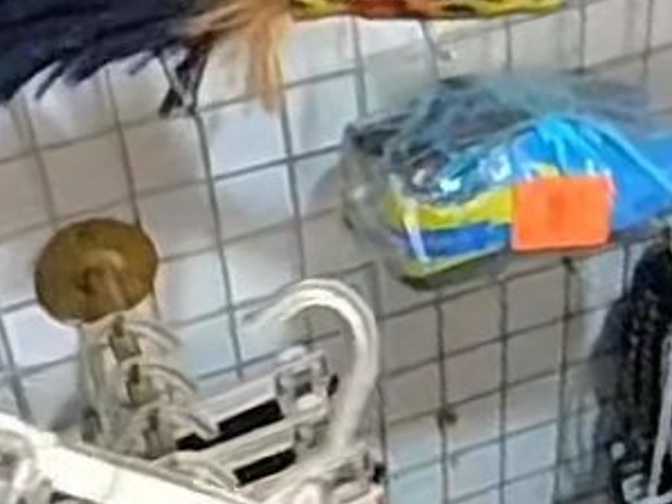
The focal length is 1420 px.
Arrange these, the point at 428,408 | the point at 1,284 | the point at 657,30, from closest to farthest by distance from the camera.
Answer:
the point at 1,284
the point at 657,30
the point at 428,408

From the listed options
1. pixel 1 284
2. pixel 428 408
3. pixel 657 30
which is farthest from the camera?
pixel 428 408

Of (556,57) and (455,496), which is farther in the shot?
(455,496)

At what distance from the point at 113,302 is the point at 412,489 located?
33.5 centimetres

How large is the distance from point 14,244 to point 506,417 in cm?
43.2

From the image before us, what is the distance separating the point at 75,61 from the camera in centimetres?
65.9

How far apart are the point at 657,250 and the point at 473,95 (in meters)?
0.254

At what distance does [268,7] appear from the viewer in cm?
65.5

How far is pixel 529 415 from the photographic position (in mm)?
1102

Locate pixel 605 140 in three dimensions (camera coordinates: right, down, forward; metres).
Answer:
(0.149, -0.061, 0.793)

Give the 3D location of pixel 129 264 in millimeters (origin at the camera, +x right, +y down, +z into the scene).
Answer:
(-128, 8, 872)

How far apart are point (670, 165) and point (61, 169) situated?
346mm

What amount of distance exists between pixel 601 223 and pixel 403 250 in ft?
0.357

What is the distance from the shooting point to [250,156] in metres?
0.879

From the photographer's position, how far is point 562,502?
1.174 m

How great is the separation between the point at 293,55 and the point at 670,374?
357mm

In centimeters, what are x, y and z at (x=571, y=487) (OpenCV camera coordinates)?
(19.2, 19.2, 116.2)

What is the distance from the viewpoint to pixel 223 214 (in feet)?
2.986

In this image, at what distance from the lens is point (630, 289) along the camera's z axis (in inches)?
41.39

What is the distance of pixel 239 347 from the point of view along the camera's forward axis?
944mm

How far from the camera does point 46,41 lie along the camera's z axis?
2.139 ft

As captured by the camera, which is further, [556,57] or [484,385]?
[484,385]
